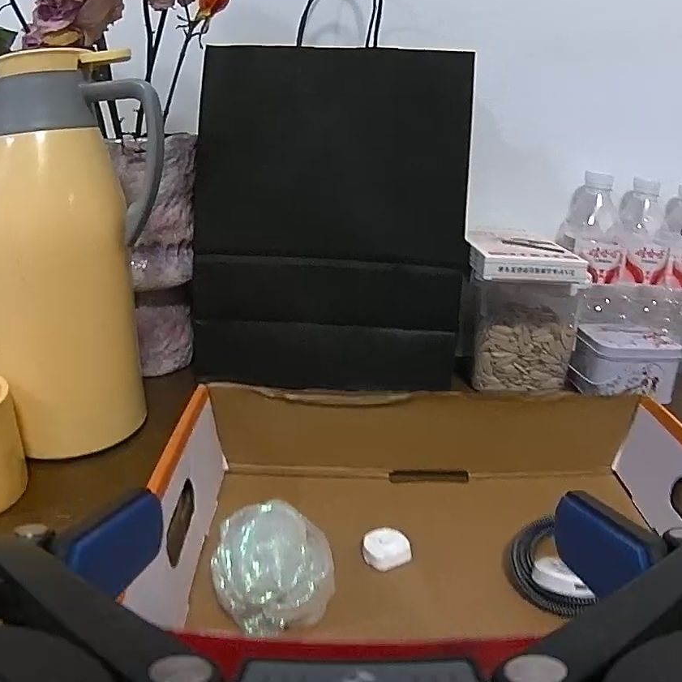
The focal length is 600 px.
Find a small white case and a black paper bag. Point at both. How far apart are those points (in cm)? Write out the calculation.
Small white case: pixel (385, 550), depth ≈ 34.6 cm
Black paper bag: pixel (330, 214), depth ≈ 54.0 cm
Offset in the image plane ≈ 24.7 cm
Depth offset = 54.0 - 34.6 = 19.4 cm
Distance = √(offset in the image plane² + depth offset²) = √(24.7² + 19.4²) = 31.4 cm
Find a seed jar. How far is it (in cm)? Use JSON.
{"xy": [521, 326], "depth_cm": 56.8}
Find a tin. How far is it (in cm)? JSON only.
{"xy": [627, 363], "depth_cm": 56.5}
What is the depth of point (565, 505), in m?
0.135
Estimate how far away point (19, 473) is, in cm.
37.6
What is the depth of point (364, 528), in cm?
37.9
